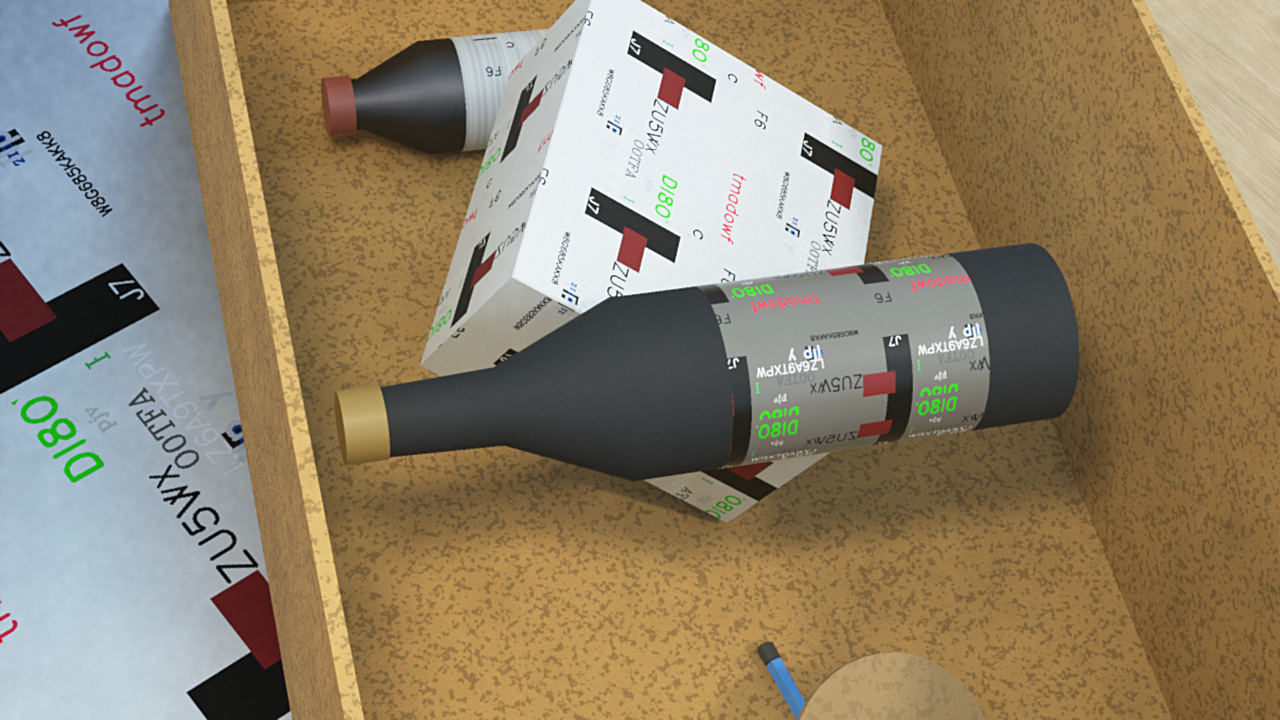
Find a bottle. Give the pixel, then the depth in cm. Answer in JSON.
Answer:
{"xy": [755, 370], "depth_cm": 86.0}

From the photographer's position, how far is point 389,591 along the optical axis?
981 mm

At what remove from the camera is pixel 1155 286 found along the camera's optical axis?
962 millimetres

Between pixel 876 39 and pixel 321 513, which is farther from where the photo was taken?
pixel 876 39

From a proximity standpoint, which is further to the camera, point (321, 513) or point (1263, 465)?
point (1263, 465)

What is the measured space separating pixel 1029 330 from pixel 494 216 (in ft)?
0.81

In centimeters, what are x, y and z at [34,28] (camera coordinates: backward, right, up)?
(-114.3, -31.9, 17.5)

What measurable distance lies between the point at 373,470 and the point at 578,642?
0.13 metres

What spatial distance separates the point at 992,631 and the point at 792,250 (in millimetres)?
201

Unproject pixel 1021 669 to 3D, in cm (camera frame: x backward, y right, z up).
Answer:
(-100.3, 17.7, -14.3)

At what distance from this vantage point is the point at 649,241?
95.3 centimetres

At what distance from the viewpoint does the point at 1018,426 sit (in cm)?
108.1

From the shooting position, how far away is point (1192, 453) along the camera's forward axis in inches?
37.36

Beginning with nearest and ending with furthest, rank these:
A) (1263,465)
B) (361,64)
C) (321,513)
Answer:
(321,513)
(1263,465)
(361,64)

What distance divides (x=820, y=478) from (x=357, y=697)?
382 mm

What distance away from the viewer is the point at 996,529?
1.04 metres

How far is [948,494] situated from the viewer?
1.05 meters

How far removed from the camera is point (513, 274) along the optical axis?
0.90m
